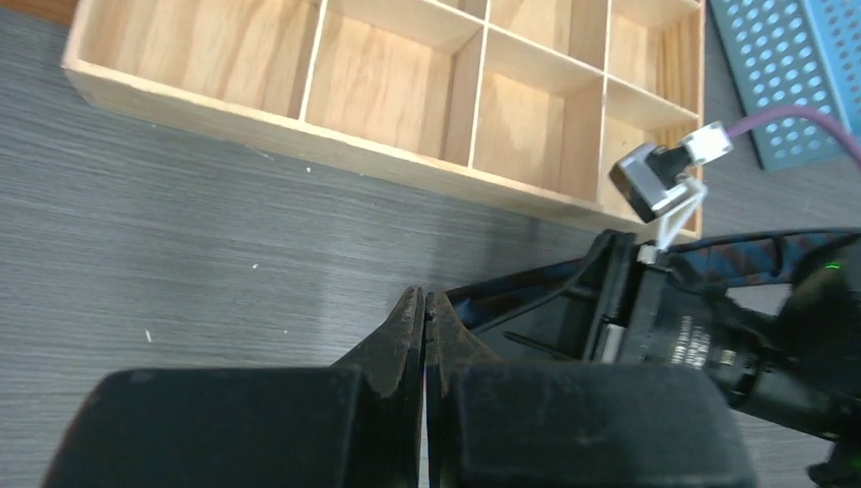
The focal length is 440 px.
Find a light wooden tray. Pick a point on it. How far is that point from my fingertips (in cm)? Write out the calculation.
Where the fingertips would meet: pixel (422, 299), depth: about 14.9 cm
Light wooden tray: pixel (560, 63), depth: about 33.7 cm
Ahead = object depth - fingertip depth = 33.7 - 14.9 = 18.8 cm
Right of the fingertips: about 10.3 cm
Down from the fingertips: about -15.9 cm
Straight-line distance = sqrt(ahead^2 + right^2 + down^2) = sqrt(18.8^2 + 10.3^2 + (-15.9)^2) = 26.7 cm
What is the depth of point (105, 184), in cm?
24.9
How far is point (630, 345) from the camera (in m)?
0.23
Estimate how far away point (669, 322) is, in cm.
23.0
